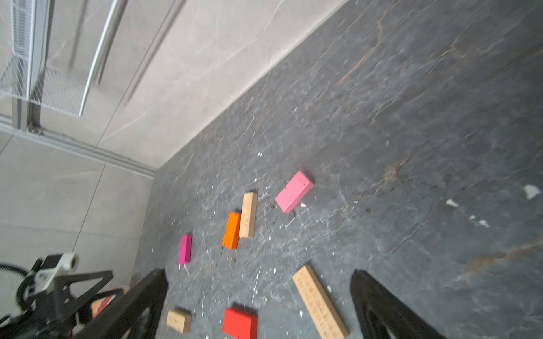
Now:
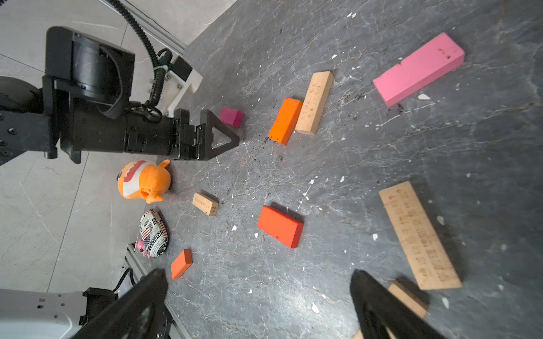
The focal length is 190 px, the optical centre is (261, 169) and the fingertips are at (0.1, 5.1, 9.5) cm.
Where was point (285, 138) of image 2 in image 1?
[234, 243]
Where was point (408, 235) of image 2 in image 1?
[312, 307]
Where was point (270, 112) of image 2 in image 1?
[223, 222]
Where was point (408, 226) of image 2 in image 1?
[311, 299]
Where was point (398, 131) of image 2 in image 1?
[296, 229]
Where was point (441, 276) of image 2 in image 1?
[334, 334]
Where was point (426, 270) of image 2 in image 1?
[326, 332]
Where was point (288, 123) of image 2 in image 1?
[234, 231]
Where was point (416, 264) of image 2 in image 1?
[321, 329]
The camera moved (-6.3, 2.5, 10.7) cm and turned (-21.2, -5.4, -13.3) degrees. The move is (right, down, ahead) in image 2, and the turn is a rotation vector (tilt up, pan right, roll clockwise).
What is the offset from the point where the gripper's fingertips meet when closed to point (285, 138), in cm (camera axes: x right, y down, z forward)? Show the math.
Same point in image 1: (234, 243)
Lens distortion: small
With the camera's turn undone = (234, 243) rotated by (21.2, 5.4, 13.3) degrees = (246, 164)
Shift in x = 246 − 285 = -39 px
Pixels from centre = 246 − 261 = -15 px
Depth = (focal length × move right − pixels from centre × move ahead) ÷ shift = (190 × (-6.3) − (-15) × 10.7) ÷ (-39) = (-1197 − (-160.5)) ÷ (-39) = -1036.5 ÷ (-39) = 26.6 cm
Right of the camera ≈ 3.4 cm
Down from the camera ≈ -4.2 cm
Offset = (right, down, depth) − fingertips = (3.4, -4.2, 26.6) − (0.1, 5.1, 9.5) = (3.3, -9.3, 17.1) cm
Between the fingers? no
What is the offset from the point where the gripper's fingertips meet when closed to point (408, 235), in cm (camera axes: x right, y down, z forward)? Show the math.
Same point in image 1: (312, 307)
Lens distortion: small
With the camera's turn undone = (312, 307) rotated by (21.2, 5.4, 13.3) degrees = (300, 229)
Shift in x = 300 − 408 = -108 px
Pixels from centre = 300 − 261 = 39 px
Depth = (focal length × move right − pixels from centre × move ahead) ÷ shift = (190 × (-6.3) − 39 × 10.7) ÷ (-108) = (-1197 − 417.3) ÷ (-108) = -1614.3 ÷ (-108) = 14.9 cm
Right of the camera ≈ 11.5 cm
Down from the camera ≈ 4.9 cm
Offset = (right, down, depth) − fingertips = (11.5, 4.9, 14.9) − (0.1, 5.1, 9.5) = (11.4, -0.2, 5.4) cm
Between the fingers? no
